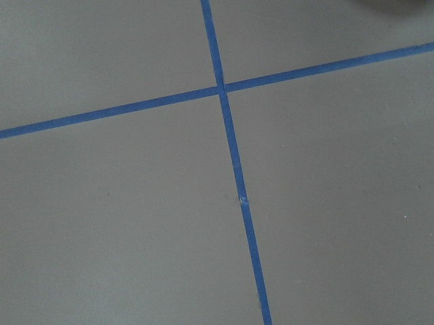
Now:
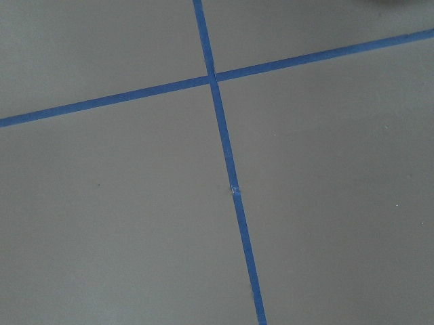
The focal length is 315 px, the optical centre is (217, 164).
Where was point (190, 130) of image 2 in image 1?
[199, 140]
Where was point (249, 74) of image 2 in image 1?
[258, 85]
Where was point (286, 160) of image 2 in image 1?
[294, 170]
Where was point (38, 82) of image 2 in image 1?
[49, 92]
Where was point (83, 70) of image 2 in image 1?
[93, 80]
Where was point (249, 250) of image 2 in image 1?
[257, 259]
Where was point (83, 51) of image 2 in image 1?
[94, 61]
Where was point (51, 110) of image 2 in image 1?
[62, 119]
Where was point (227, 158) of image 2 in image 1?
[236, 169]
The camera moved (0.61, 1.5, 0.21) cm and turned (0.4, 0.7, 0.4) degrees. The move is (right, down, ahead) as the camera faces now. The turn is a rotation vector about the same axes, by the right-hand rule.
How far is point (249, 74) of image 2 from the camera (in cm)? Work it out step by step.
In image 1: (258, 85)
Lens distortion: small
Corrected for the turn = (258, 85) rotated by (-0.4, -0.7, -0.4) degrees = (253, 87)
Parallax in y = 87 - 74 = 13 px
Pixels from centre = 87 - 164 = -77 px
Depth = (focal length × move down - pixels from centre × move ahead) / parallax = (315 × 1.5 - (-77) × 0.21) / 13 = (472.5 - (-16.17)) / 13 = 488.67 / 13 = 37.6 cm
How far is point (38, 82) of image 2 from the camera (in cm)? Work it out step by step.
In image 1: (49, 92)
Lens distortion: small
Corrected for the turn = (49, 92) rotated by (-0.4, -0.7, -0.4) degrees = (44, 95)
Parallax in y = 95 - 82 = 13 px
Pixels from centre = 95 - 164 = -69 px
Depth = (focal length × move down - pixels from centre × move ahead) / parallax = (315 × 1.5 - (-69) × 0.21) / 13 = (472.5 - (-14.49)) / 13 = 486.99 / 13 = 37.5 cm
